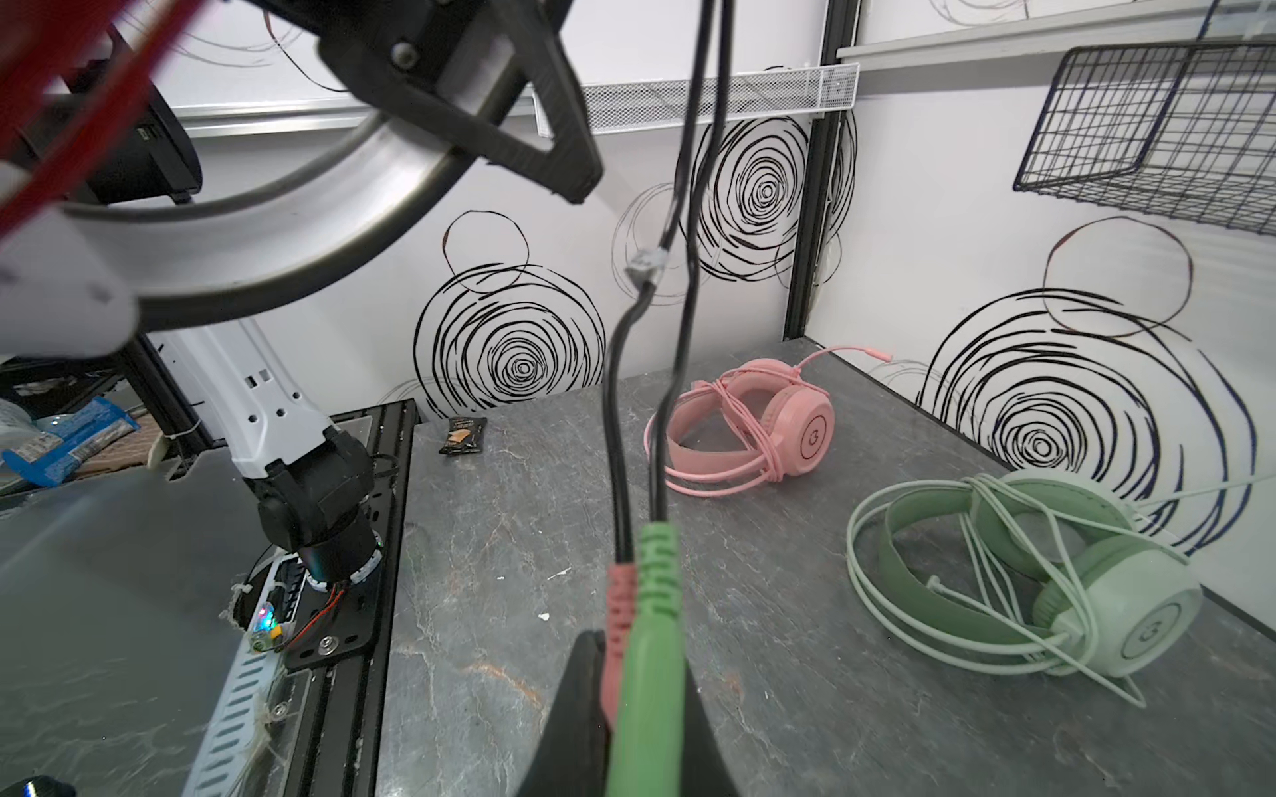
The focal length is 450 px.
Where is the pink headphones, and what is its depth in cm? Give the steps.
Location: (786, 438)
Opposite edges: (761, 358), (794, 475)
Apparent span = √((794 - 761)² + (475 - 358)²) = 122 px
Physical span ≈ 14.4 cm
Depth = focal length · physical span / apparent span = 450 · 14.4 / 122 = 53.1 cm
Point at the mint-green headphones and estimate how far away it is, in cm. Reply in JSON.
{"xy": [1118, 602], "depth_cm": 31.1}
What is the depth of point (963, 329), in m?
0.619
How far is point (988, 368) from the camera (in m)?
0.592
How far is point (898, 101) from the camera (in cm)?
64.6
